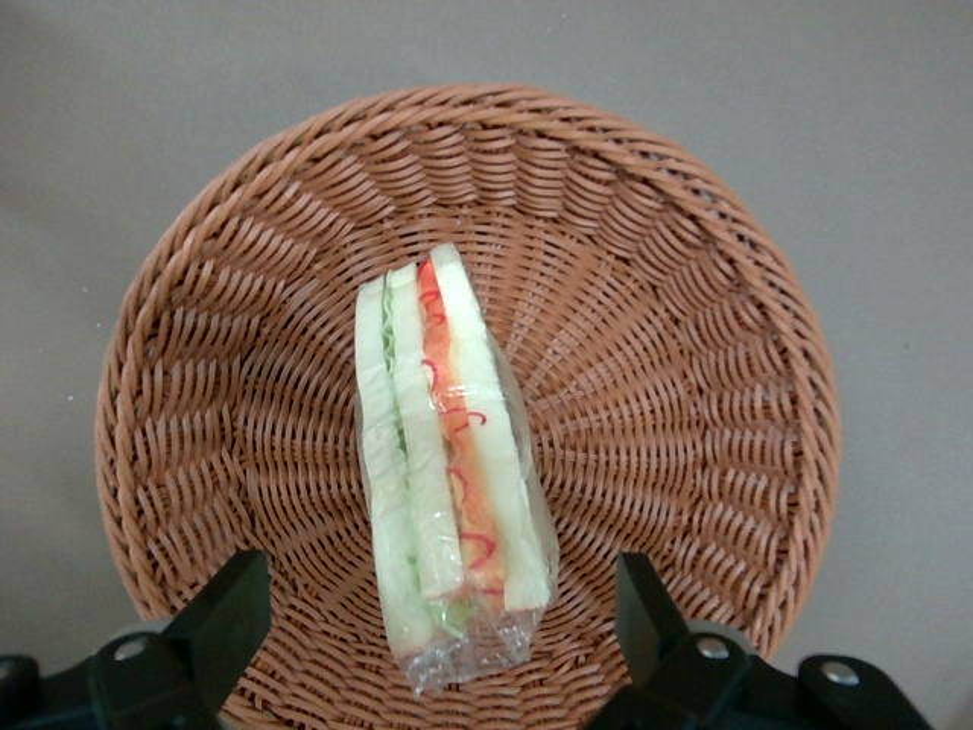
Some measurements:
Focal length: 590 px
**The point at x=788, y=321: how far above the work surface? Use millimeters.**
~60 mm

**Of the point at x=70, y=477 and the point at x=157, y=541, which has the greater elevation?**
the point at x=157, y=541

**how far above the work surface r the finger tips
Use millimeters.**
~125 mm

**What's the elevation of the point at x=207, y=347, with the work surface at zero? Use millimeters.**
~29 mm

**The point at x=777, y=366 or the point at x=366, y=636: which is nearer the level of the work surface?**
the point at x=366, y=636

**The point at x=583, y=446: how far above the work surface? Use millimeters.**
~15 mm

